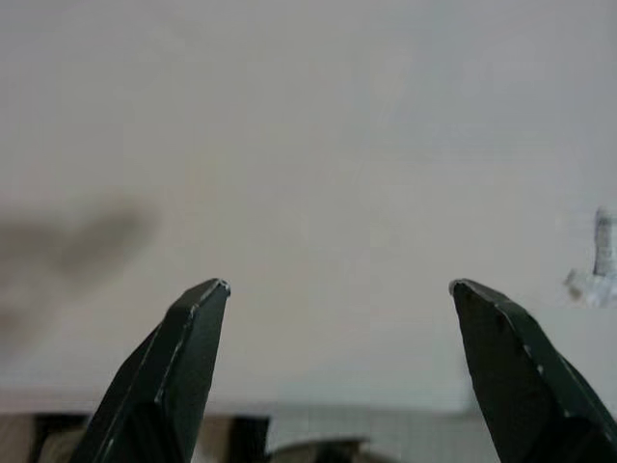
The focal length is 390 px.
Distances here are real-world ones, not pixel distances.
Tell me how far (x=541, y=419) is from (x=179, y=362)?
0.07 meters

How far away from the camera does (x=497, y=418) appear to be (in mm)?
83

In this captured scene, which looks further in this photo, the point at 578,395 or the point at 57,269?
the point at 57,269

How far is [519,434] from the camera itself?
75 millimetres

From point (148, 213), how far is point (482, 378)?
17.6 cm

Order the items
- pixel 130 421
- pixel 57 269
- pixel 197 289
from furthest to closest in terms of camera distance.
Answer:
pixel 57 269 > pixel 197 289 > pixel 130 421

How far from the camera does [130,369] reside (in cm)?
7.1

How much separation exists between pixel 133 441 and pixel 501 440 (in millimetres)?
72

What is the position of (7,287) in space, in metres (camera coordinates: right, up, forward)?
(-0.137, -0.027, 0.172)

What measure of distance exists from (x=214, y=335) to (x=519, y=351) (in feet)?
0.23

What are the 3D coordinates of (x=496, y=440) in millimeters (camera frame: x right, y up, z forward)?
(39, -45, 82)

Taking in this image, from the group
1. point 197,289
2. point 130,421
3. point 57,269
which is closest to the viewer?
point 130,421

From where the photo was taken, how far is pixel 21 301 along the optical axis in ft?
0.57

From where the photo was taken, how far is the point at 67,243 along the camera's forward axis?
0.19 meters

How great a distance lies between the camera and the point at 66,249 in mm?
185

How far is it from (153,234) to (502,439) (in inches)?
7.12

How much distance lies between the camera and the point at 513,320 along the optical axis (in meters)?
0.08

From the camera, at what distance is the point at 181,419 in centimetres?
7.4

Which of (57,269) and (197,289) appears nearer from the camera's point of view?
(197,289)

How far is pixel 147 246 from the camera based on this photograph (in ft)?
0.67

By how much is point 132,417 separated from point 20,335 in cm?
15.1

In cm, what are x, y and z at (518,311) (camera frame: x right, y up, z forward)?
(4.5, -1.8, 8.5)
